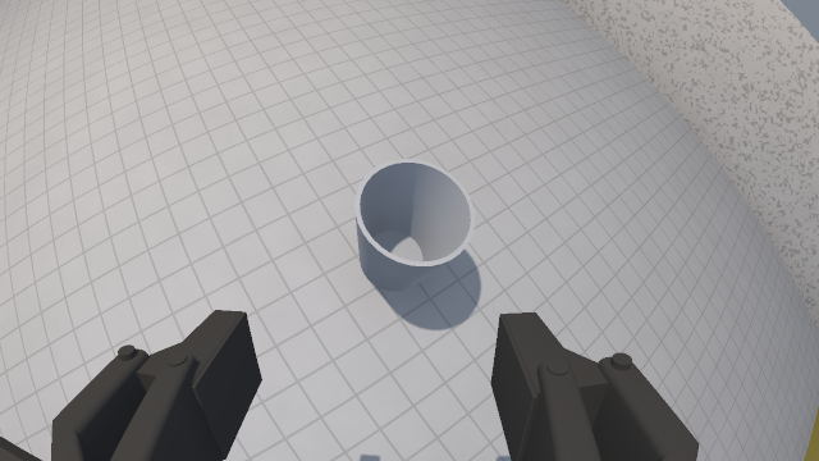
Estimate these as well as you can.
- How do I reposition the tool tip sideways and up or down so it's aimed at the point at <73, 149>?
- left 12.6 in, up 2.0 in
- What horizontal-and-vertical displacement aligns the gripper with the point at <21, 334>?
- left 12.0 in, down 3.1 in
- How far would my fingertips travel in a straight line to get to the cup @ <410, 222>?
- around 7.9 in
- What left-right shift would put the TCP in line with the point at <686, 329>?
- right 12.3 in
- Is the point at <21, 334> beyond where the jaws end up after a 5.7 in advance along their pointing direction? Write 1 for yes and 0 for no.
- 0
